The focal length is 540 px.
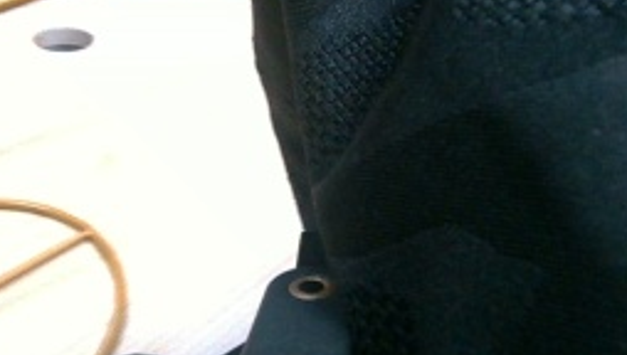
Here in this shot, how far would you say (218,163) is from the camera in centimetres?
38.4

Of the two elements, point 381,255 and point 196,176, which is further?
point 196,176

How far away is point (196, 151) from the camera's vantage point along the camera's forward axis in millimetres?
392

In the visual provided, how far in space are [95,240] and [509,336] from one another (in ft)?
0.949

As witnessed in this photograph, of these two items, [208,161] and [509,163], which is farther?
[208,161]

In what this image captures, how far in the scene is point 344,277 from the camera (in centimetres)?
7.9

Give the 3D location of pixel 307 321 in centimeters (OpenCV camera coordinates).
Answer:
(-0.1, 2.0, 7.3)

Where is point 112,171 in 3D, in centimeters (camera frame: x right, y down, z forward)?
(-13.3, -0.4, 36.1)

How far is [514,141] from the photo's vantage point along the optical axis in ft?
0.195

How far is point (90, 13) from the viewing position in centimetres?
53.9

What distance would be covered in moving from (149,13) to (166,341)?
0.398 meters

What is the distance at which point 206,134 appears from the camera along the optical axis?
1.344ft

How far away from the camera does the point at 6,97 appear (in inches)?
16.11

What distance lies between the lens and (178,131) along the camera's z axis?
40.7 cm

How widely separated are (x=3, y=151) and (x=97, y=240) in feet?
0.362

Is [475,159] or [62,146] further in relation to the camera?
[62,146]

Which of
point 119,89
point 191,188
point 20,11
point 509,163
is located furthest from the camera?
point 20,11

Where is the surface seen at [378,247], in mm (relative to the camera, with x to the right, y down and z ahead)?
(9, 10, 75)

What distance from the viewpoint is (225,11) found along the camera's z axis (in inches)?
23.43

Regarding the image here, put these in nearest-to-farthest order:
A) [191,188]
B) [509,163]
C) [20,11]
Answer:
1. [509,163]
2. [191,188]
3. [20,11]

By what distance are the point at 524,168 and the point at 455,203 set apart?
0.033 ft
